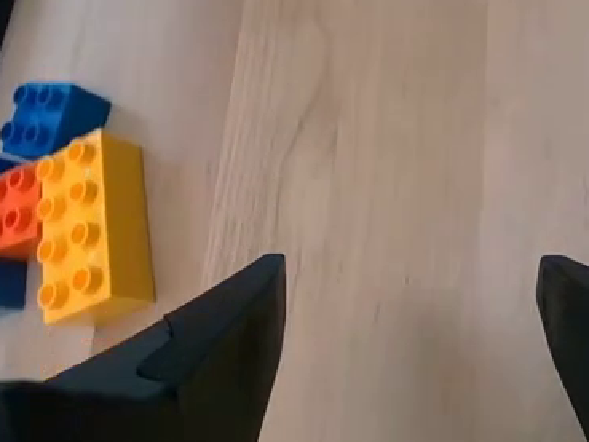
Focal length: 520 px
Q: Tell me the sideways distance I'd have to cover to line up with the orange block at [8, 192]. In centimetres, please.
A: Left: 15.0 cm.
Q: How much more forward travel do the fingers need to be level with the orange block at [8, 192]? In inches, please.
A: 3.6 in.
